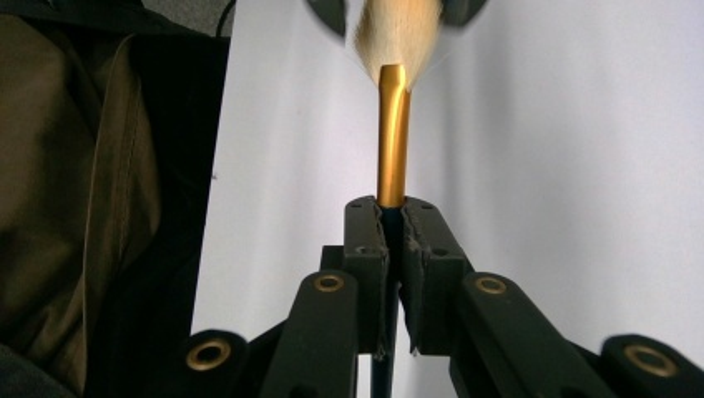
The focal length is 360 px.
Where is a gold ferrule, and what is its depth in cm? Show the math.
Pixel: (394, 95)
Opposite edges: (392, 206), (394, 65)
Size in pixels = √((394 − 392)² + (206 − 65)²) = 141 px
Real size ≈ 3.6 cm
Distance = focal length × real size ÷ size in pixels = 360 × 3.6 ÷ 141 = 9.2 cm
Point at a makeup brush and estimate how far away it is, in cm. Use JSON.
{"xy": [399, 22], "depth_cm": 8.1}
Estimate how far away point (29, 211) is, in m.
0.23
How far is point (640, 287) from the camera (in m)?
0.17
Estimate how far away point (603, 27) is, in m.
0.21
